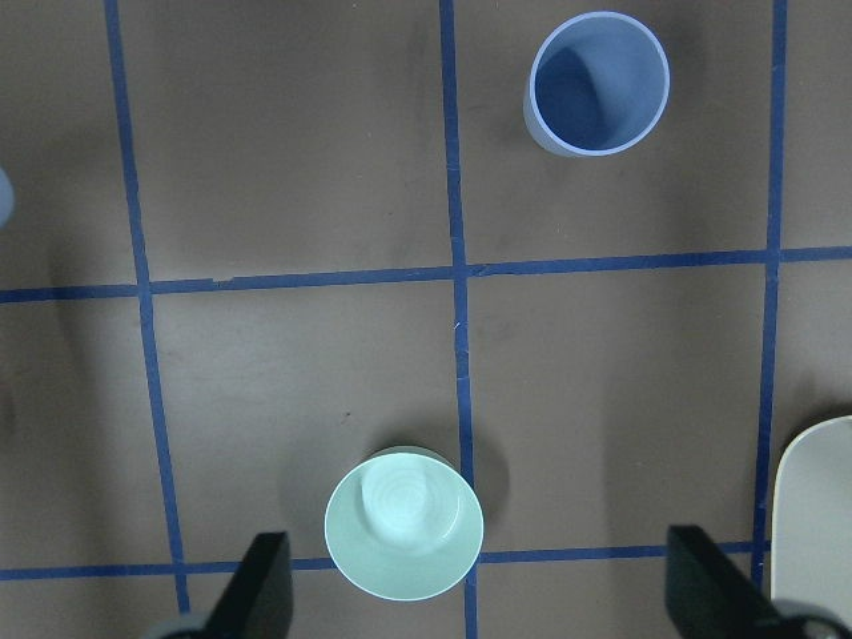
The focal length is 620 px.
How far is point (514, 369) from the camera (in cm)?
48.6
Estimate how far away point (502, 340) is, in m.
0.482
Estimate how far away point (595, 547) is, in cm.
51.2
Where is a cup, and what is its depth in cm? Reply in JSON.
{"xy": [404, 515], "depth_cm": 50.6}
